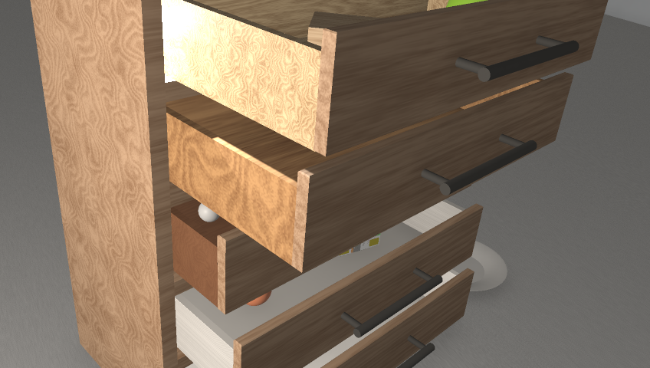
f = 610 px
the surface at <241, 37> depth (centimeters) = 44.3
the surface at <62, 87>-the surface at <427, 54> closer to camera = surface at <427, 54>
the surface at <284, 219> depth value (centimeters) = 47.0
